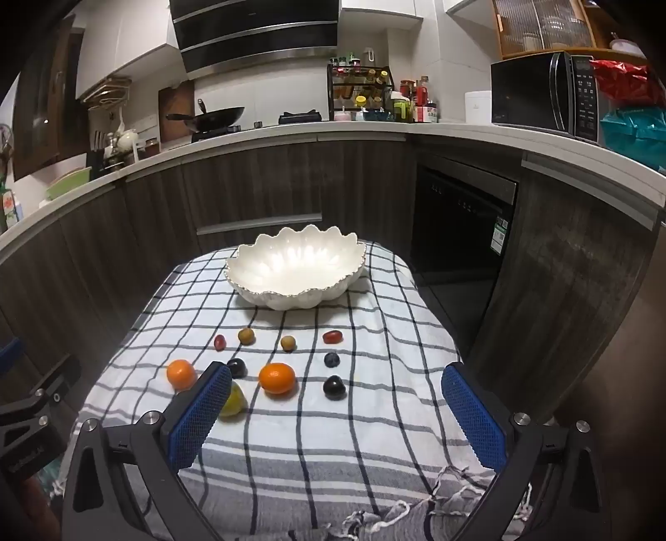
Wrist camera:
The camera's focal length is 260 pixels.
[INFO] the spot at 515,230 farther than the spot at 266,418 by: 16.2 centimeters
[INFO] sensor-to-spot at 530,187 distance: 36.5 centimeters
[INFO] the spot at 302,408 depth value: 28.8 centimeters
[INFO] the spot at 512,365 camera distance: 46.9 centimeters
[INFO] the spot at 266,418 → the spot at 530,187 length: 58.7 centimeters
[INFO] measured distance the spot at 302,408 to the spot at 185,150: 105.8 centimeters
